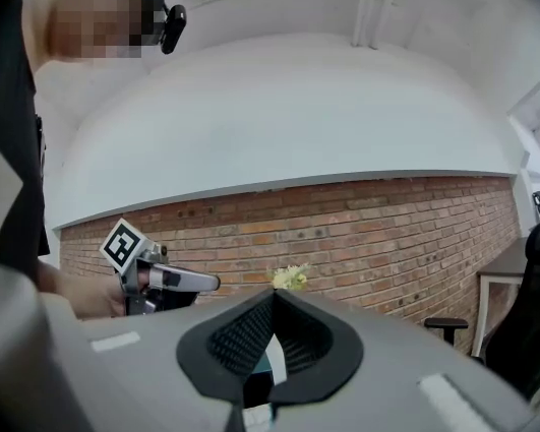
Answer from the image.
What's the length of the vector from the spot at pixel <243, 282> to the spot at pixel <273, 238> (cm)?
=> 25.2 cm
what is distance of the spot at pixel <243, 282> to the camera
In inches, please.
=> 27.1 in
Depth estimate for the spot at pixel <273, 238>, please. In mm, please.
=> 715 mm
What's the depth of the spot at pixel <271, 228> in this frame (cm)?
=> 72.6 cm
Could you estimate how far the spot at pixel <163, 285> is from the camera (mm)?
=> 197 mm
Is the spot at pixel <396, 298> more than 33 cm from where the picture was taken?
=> yes
